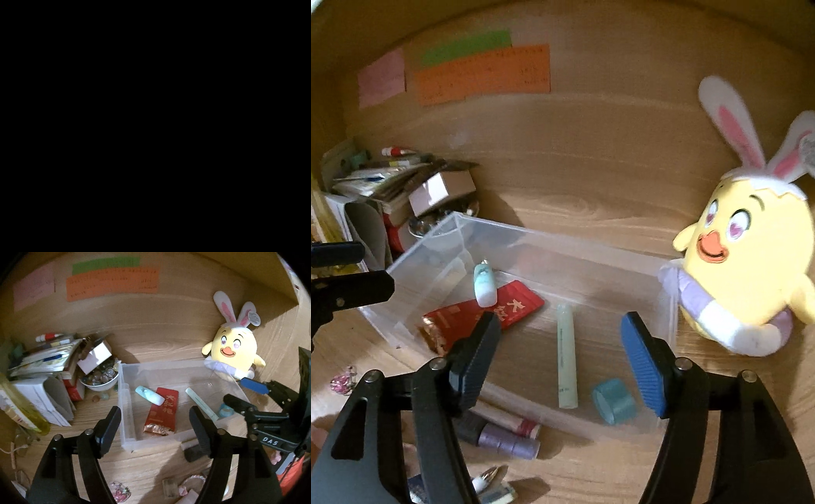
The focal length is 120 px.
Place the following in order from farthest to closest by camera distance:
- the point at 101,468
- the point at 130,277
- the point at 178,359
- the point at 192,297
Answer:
the point at 178,359
the point at 192,297
the point at 130,277
the point at 101,468

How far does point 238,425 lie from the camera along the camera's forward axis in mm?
232

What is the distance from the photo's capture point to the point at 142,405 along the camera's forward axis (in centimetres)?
26.2

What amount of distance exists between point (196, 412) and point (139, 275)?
277mm

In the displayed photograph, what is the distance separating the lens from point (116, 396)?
0.901ft

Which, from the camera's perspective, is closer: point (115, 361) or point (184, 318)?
point (115, 361)

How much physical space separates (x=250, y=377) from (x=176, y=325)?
0.259m

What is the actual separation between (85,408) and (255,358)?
47.1cm

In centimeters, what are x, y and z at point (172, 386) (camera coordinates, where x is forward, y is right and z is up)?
(30.9, 4.5, -2.5)

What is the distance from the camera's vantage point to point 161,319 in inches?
11.11

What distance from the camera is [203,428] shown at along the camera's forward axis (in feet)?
0.254

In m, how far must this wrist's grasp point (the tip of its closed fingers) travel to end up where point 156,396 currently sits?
0.126

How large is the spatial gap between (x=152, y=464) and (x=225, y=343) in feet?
1.133

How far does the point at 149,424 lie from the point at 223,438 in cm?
15.3

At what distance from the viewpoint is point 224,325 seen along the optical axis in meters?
0.295

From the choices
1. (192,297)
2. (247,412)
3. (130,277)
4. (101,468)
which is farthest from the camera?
(192,297)

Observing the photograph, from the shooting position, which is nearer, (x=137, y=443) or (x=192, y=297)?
(x=137, y=443)

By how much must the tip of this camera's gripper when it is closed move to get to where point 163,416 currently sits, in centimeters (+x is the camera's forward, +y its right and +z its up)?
(9.0, 1.6, -4.1)

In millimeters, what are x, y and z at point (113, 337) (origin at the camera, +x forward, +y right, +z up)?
(276, -105, 100)

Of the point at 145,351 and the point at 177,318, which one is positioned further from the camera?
the point at 145,351

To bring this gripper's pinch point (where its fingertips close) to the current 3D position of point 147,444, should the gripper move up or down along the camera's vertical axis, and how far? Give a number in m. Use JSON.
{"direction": "down", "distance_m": 0.052}

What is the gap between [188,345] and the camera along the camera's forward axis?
0.370 meters

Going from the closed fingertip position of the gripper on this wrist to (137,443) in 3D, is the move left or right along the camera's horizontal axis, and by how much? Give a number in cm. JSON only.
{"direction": "left", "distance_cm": 2.3}

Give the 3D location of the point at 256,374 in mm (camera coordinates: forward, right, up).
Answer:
(304, 352, 11)

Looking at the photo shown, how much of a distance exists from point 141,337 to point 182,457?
0.297m

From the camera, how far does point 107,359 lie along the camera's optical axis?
0.886 ft

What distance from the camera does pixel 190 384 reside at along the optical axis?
0.319 metres
